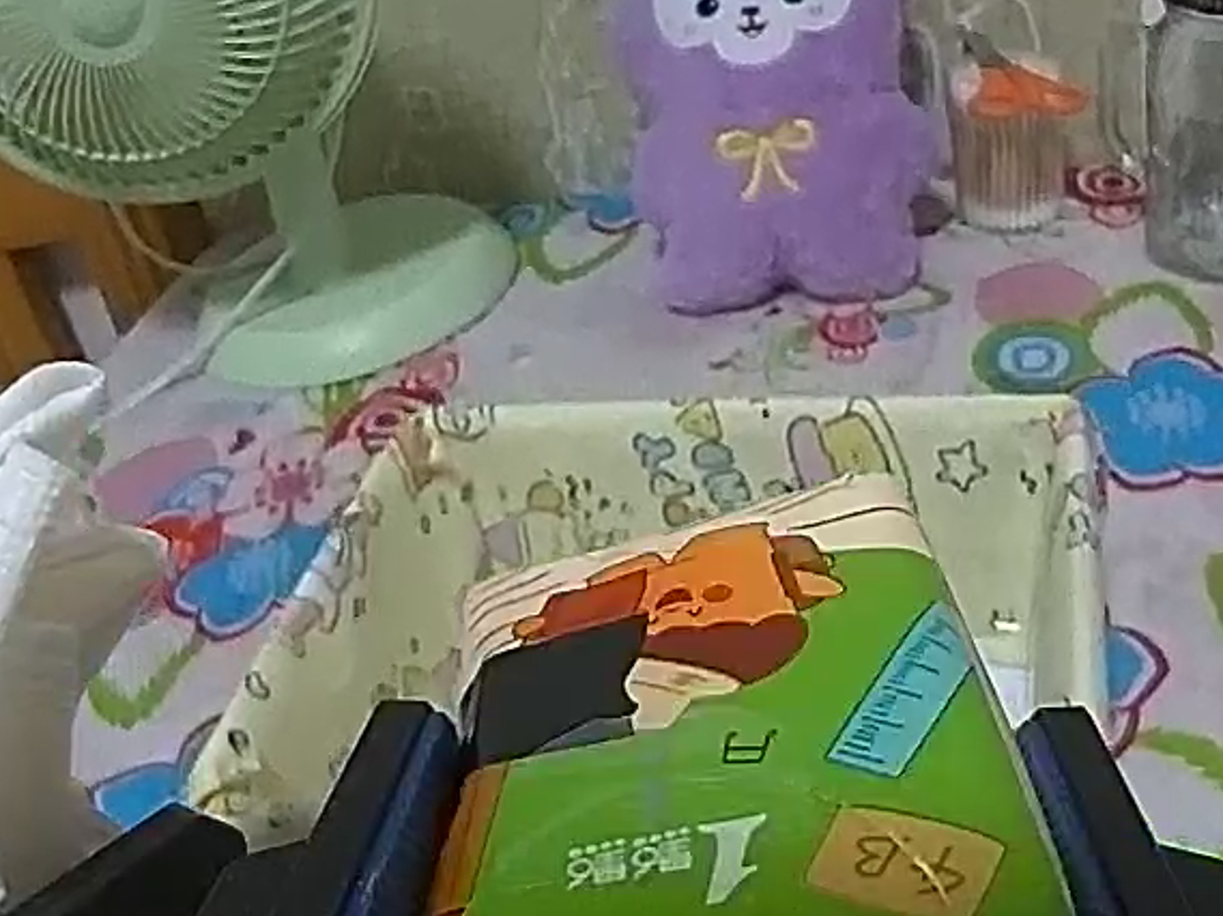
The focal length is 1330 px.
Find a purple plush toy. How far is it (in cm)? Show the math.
Location: (777, 102)
Endpoints: (633, 94), (905, 54)
Size in the image = √((905 - 633)² + (94 - 54)²) = 275 px
Physical size ≈ 12.5 cm
Distance from the camera = focal length · physical size / size in the image = 1330 · 12.5 / 275 = 60.5 cm
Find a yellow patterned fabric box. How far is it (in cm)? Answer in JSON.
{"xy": [613, 480], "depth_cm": 37.9}
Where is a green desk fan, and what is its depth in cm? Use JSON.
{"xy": [160, 50], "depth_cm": 47.5}
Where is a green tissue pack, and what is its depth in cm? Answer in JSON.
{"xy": [742, 777], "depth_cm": 10.4}
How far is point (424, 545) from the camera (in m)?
0.377
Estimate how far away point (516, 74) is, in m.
0.708
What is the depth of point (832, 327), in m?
0.583
